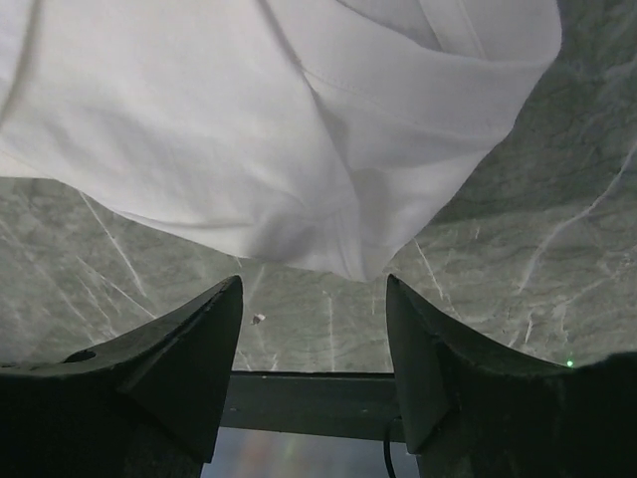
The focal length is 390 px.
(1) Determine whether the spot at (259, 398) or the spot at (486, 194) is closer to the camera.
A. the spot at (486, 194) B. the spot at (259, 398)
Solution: A. the spot at (486, 194)
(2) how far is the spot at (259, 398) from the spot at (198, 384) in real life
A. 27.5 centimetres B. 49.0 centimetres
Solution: A. 27.5 centimetres
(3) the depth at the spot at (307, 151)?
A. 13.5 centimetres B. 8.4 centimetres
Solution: A. 13.5 centimetres
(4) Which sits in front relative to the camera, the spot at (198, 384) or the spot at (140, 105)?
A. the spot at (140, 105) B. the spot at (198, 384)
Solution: B. the spot at (198, 384)
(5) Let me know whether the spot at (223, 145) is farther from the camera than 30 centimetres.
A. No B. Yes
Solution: A. No
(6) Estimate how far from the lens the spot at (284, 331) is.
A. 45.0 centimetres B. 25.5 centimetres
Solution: B. 25.5 centimetres
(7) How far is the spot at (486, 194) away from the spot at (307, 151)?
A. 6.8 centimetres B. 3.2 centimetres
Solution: A. 6.8 centimetres
